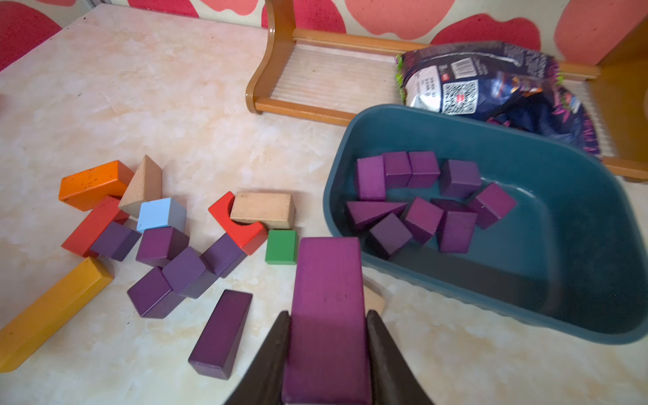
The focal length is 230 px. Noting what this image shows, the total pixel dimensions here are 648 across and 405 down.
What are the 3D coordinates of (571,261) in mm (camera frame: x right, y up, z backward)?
(234, -60, -216)

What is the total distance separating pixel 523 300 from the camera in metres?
0.21

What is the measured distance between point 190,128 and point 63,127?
18.9 cm

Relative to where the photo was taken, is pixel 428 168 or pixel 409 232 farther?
pixel 428 168

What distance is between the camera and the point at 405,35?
1.326ft

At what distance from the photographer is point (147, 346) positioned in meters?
0.20

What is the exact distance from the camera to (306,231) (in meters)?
0.25

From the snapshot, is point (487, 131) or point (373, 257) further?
point (487, 131)

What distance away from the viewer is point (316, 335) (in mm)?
81

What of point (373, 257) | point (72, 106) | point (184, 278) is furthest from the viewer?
point (72, 106)

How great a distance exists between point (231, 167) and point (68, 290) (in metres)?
0.18

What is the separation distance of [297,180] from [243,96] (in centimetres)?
17.5

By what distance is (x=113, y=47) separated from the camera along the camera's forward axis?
426 millimetres

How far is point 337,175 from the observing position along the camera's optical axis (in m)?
0.21

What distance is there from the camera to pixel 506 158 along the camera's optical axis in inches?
9.66

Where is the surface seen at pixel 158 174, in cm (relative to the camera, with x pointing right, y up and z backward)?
(-20.6, 2.3, -27.9)

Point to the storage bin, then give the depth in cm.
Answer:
(578,252), 21.1 cm

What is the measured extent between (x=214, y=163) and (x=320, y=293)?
263 millimetres
